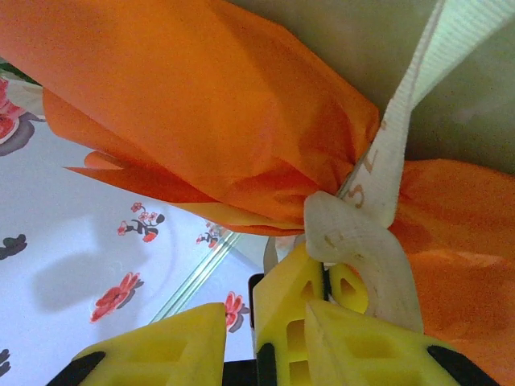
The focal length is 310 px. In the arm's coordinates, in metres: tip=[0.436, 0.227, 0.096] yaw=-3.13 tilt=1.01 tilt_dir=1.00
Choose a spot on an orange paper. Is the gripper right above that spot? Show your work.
Orange paper: pixel (201, 104)
Where the gripper would land: (312, 255)
Offset right in the image ≈ -0.059 m
Offset up in the image ≈ 0.013 m
Image right, in the arm's axes = (cos(yaw), sin(yaw)) = (cos(-3.13), sin(-3.13)) = (-1.000, -0.012)
Image up, in the arm's axes = (-sin(yaw), cos(yaw)) = (0.012, -1.000)
Move = offset right · image right + offset up · image up = -0.059 · (-1.000, -0.012) + 0.013 · (0.012, -1.000) = (0.059, -0.012) m
Target = tip + move = (0.436, 0.227) + (0.059, -0.012) = (0.495, 0.215) m
Distance to move = √(0.059² + (-0.012)²) = 0.060 m
Lined up (within 0.02 m)? 0.060 ≥ 0.02, so no
